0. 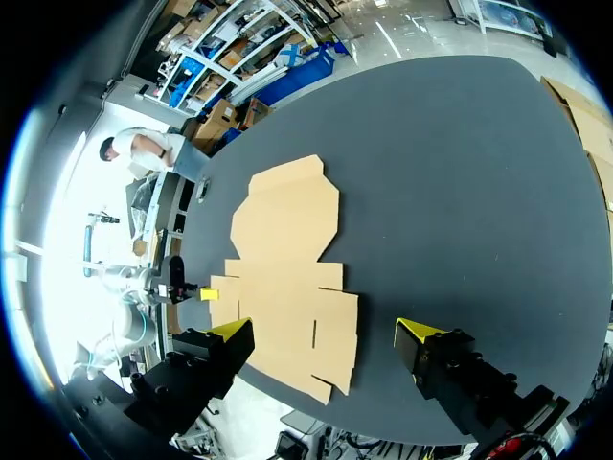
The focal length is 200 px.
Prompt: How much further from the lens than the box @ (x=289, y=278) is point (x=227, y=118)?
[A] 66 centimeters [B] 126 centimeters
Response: B

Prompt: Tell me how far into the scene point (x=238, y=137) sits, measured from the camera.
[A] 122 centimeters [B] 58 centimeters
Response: B

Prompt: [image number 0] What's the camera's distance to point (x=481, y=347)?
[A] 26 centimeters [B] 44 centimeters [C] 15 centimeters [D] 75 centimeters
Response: C

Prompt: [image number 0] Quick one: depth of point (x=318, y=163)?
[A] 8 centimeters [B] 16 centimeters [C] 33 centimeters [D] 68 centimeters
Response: C

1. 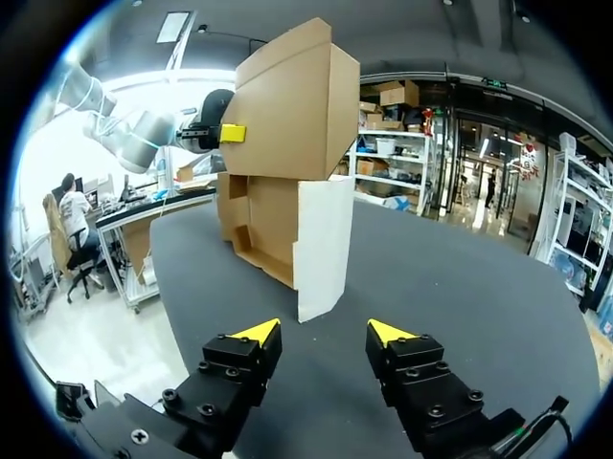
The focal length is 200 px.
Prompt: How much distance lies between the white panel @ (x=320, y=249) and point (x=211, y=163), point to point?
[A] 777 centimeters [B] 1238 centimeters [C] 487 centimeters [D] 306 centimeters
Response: D

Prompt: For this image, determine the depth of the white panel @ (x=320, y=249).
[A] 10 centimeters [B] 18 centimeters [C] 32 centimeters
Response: B

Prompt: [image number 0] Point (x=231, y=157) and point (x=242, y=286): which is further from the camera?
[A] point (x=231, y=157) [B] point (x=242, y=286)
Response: A

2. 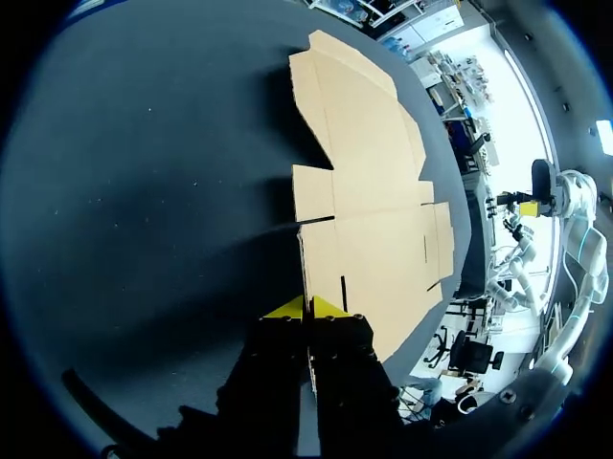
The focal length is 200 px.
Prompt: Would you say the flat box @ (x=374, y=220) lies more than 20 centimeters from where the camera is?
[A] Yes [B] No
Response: B

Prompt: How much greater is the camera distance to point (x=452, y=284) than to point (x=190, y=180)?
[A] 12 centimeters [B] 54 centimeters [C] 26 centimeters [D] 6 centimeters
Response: C

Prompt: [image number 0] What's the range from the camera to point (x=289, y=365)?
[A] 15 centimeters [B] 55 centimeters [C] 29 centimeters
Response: C

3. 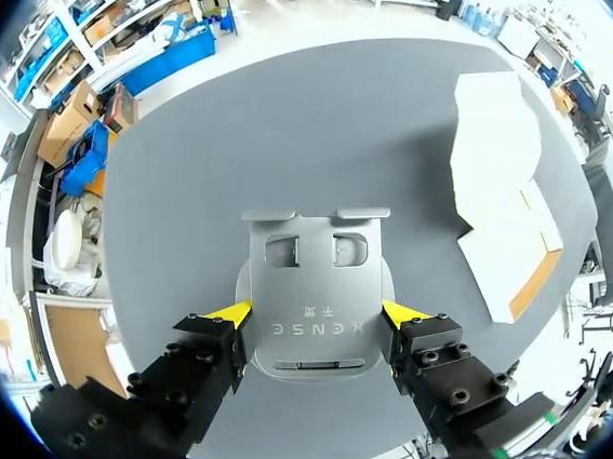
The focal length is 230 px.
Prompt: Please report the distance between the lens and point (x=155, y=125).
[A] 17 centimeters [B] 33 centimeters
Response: B

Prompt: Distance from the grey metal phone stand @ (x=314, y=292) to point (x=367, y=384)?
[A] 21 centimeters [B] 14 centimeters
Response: A

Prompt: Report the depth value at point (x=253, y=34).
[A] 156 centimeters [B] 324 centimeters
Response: A

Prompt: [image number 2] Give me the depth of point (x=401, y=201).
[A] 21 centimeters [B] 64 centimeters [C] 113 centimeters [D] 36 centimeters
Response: A

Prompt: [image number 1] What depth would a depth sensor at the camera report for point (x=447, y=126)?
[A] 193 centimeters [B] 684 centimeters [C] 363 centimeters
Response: A

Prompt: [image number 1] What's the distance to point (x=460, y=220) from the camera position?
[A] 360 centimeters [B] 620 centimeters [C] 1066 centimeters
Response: A

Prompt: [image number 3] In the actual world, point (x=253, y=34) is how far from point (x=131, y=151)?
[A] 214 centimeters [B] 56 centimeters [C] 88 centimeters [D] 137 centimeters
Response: A

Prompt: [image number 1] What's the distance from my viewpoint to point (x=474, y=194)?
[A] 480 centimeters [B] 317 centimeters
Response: A

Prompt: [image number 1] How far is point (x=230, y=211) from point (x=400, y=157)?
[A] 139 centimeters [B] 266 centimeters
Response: B

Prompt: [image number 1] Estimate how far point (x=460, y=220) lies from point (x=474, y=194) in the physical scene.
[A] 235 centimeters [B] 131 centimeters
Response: A

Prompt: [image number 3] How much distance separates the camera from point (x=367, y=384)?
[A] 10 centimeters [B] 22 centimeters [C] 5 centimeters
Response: B

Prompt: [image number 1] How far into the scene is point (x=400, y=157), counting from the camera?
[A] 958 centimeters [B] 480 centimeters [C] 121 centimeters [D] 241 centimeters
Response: D

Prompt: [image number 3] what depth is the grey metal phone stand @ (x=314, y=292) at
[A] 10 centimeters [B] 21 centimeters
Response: A

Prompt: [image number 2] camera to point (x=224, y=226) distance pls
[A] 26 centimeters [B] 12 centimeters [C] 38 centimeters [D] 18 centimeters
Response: B

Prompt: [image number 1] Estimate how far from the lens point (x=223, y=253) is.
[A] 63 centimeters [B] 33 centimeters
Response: B

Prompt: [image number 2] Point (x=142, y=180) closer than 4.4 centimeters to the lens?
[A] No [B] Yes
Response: A

